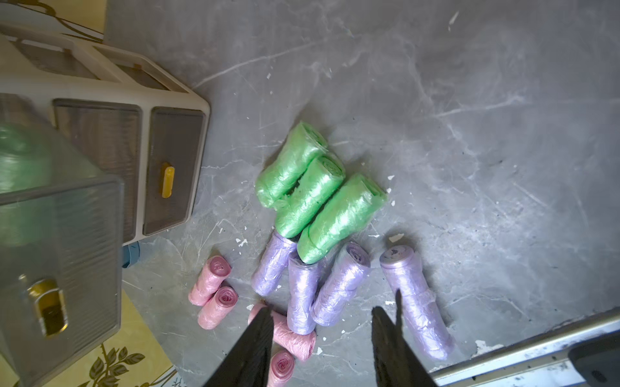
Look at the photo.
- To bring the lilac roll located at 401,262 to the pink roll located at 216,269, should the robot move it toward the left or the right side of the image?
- left
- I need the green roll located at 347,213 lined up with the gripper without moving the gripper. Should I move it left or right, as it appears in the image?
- left
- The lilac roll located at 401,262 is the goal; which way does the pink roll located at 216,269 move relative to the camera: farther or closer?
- closer
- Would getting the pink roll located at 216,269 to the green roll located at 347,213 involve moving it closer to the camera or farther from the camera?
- closer
